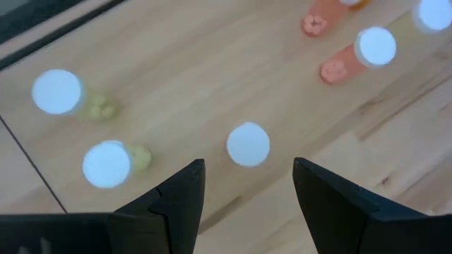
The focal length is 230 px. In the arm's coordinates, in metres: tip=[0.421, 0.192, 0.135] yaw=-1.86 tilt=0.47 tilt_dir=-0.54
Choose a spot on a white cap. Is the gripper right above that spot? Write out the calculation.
White cap: at (248, 144)
Going straight down, the gripper lands at: (240, 166)
Gap right in the image ≈ 0.005 m
Gap up in the image ≈ 0.013 m
Image right, in the arm's axes = (cos(yaw), sin(yaw)) = (cos(-1.86), sin(-1.86)) = (-0.285, -0.958)
Image up, in the arm's axes = (-sin(yaw), cos(yaw)) = (0.958, -0.285)
Move = gap right × image right + gap up × image up = 0.005 × (-0.285, -0.958) + 0.013 × (0.958, -0.285) = (0.011, -0.008) m
Target = tip + move = (0.421, 0.192) + (0.011, -0.008) = (0.432, 0.184) m
Distance to move = √(0.011² + (-0.008)²) = 0.014 m
Lined up (within 0.02 m)? 0.014 < 0.02, so yes
